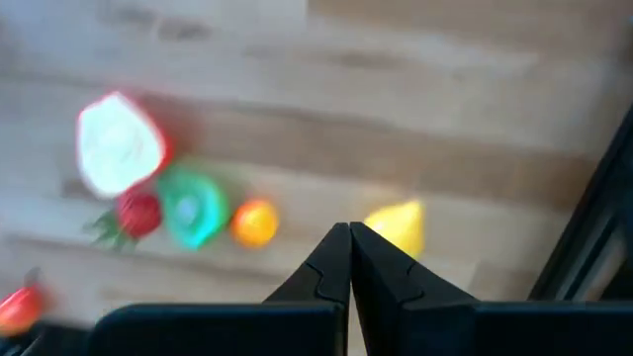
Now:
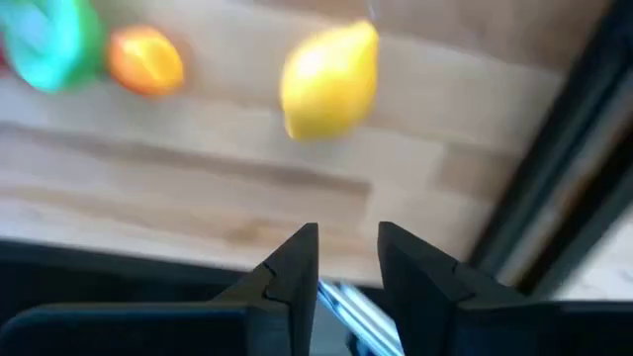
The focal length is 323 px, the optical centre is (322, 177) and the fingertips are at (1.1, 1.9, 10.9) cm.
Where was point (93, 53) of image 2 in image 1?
[222, 222]
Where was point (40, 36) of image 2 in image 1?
[189, 214]
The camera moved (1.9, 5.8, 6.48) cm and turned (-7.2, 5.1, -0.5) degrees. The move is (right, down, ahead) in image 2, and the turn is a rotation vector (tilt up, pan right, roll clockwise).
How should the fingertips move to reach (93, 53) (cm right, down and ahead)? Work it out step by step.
Match in image 1: (222, 222)
Lens distortion: small
Without the rotation = (222, 222) rotated by (7.2, -5.1, 0.5) degrees = (190, 181)
Parallax in y = 181 - 53 = 128 px
Pixels from centre = 181 - 177 = 4 px
Depth = (focal length · move down - pixels from centre · move ahead) / parallax = (323 · 5.8 - 4 · 6.48) / 128 = (1873.4 - 25.92) / 128 = 1847.48 / 128 = 14.4 cm
Right of the camera ≈ -10.4 cm
Down from the camera ≈ -5.6 cm
Offset = (right, down, depth) - fingertips = (-10.4, -5.6, 14.4) - (1.1, 1.9, 10.9) = (-11.5, -7.5, 3.5) cm
Between the fingers? no
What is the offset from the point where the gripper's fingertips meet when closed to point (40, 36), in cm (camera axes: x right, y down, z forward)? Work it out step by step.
Match in image 1: (189, 214)
Lens distortion: small
Without the rotation = (189, 214) rotated by (7.2, -5.1, 0.5) degrees = (155, 173)
Parallax in y = 173 - 36 = 137 px
Pixels from centre = 173 - 177 = -4 px
Depth = (focal length · move down - pixels from centre · move ahead) / parallax = (323 · 5.8 - (-4) · 6.48) / 137 = (1873.4 - (-25.92)) / 137 = 1899.32 / 137 = 13.9 cm
Right of the camera ≈ -12.3 cm
Down from the camera ≈ -6.2 cm
Offset = (right, down, depth) - fingertips = (-12.3, -6.2, 13.9) - (1.1, 1.9, 10.9) = (-13.4, -8.1, 3.0) cm
Between the fingers? no
